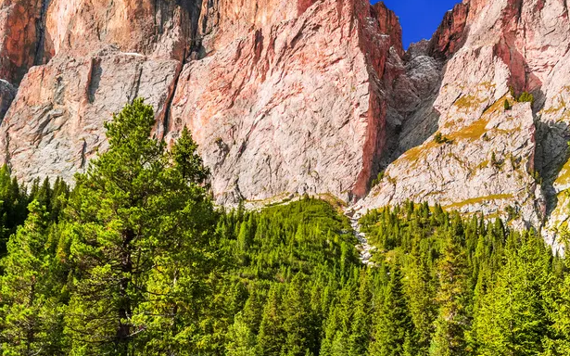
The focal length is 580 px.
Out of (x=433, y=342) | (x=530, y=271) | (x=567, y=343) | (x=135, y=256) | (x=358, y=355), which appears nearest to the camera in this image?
(x=567, y=343)

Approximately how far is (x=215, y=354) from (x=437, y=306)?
35836 mm

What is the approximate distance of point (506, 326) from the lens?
90.6 ft

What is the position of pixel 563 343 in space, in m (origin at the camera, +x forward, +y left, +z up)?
(16.83, -8.54, -5.08)

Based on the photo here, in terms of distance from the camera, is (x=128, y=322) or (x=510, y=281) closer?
(x=128, y=322)

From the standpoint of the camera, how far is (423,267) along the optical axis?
241ft

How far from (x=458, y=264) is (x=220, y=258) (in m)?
28.4

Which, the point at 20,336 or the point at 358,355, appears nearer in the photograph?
the point at 20,336

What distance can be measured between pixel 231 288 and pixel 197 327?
20.3 ft

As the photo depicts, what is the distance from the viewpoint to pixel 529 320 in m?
26.1

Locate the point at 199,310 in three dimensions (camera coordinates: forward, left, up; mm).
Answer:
(21595, 3109, -4936)

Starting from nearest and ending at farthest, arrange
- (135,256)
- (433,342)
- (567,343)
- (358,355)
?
(567,343) < (135,256) < (433,342) < (358,355)

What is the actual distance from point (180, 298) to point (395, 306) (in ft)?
133

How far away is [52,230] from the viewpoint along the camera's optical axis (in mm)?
75885

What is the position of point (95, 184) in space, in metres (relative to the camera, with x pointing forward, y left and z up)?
(20.62, 6.47, -0.29)

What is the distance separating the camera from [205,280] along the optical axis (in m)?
22.3

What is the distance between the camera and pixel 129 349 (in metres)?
18.8

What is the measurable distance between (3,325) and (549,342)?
64.1 feet

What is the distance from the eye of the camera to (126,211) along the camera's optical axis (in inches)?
745

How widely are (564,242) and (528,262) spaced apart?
11.4m

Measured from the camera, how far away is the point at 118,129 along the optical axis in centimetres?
2077

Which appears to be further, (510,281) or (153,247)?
(510,281)

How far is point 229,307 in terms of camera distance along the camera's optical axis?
24.7 metres
